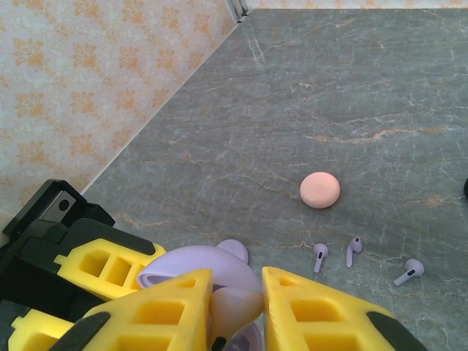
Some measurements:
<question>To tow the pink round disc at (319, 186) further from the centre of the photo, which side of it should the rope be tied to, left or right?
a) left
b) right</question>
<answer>b)</answer>
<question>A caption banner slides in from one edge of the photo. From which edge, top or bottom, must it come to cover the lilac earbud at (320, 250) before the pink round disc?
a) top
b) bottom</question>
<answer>b)</answer>
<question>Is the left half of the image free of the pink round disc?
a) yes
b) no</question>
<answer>a)</answer>
